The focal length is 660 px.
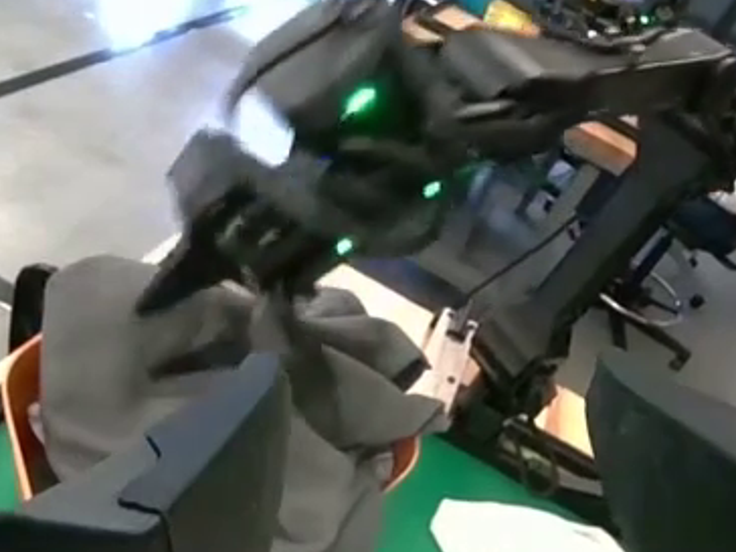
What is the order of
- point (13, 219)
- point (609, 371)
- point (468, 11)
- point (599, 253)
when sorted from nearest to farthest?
1. point (609, 371)
2. point (599, 253)
3. point (13, 219)
4. point (468, 11)

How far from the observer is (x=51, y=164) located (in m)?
2.102

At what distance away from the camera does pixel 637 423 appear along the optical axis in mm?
86

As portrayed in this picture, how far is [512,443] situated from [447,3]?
192.9 centimetres

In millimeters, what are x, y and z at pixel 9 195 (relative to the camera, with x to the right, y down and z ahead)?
(-1057, -239, 1928)

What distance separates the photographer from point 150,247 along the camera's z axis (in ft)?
6.549

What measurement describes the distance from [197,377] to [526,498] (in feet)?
1.326

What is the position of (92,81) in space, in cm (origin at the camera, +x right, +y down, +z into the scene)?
(-108.5, -76.4, 256.9)

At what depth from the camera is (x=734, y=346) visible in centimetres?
289.4

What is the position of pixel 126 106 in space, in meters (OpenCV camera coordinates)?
(-0.934, -0.658, 2.531)

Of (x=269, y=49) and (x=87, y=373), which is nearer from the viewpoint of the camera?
(x=269, y=49)

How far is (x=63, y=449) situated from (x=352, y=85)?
0.302 metres

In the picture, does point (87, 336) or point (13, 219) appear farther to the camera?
point (13, 219)

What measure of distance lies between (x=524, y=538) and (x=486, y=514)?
43mm

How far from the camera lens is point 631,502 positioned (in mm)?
88

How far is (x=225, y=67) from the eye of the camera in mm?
3089

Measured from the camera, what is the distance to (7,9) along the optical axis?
2.726 metres

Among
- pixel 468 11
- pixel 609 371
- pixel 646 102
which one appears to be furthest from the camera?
pixel 468 11

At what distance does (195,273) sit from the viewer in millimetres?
406

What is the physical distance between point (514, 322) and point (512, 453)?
0.158 meters

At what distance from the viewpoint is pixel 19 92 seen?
2.323m

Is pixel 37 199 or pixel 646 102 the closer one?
pixel 646 102

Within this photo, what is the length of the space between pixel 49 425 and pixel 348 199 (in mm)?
254
